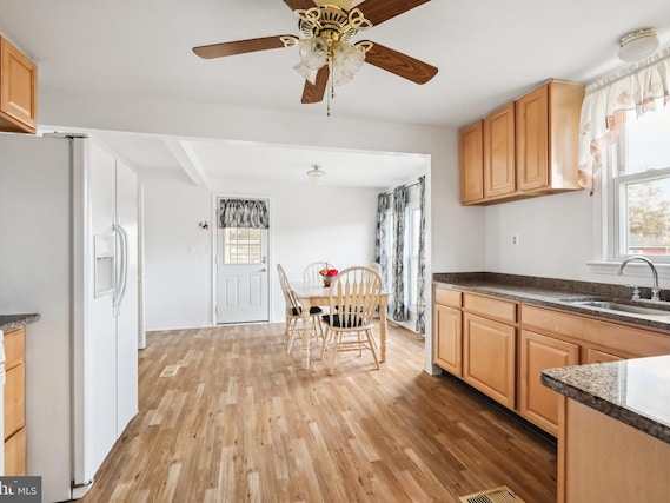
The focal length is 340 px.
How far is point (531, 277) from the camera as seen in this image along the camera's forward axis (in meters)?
2.82

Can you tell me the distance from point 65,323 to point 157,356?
2370 millimetres

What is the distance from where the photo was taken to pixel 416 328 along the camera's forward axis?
4.76 meters

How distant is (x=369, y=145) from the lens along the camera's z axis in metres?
3.06

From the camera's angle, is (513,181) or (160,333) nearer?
(513,181)

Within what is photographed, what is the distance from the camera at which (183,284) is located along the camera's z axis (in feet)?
16.6

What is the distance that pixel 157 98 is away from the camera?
2.60 m

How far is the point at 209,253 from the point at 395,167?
3059 millimetres

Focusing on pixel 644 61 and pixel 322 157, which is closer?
pixel 644 61

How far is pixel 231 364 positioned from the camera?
3.50 meters

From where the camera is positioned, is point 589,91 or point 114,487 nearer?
point 114,487

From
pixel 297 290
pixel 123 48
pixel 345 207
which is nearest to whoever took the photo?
pixel 123 48

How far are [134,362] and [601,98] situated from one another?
144 inches

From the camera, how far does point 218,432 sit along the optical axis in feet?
7.23

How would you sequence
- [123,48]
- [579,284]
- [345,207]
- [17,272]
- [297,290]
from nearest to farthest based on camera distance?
[17,272] < [123,48] < [579,284] < [297,290] < [345,207]

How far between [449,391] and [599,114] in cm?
232

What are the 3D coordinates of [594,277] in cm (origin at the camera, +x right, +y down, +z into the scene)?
(181, 18, 233)

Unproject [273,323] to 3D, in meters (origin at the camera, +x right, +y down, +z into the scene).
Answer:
(-0.99, 1.16, 5.41)

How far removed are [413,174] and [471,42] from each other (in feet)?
9.69

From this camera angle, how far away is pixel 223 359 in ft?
12.0

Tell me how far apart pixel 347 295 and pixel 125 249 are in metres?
1.90

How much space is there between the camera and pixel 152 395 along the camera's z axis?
276 cm

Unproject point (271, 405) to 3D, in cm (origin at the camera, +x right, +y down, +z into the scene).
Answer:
(-49, 119, 258)
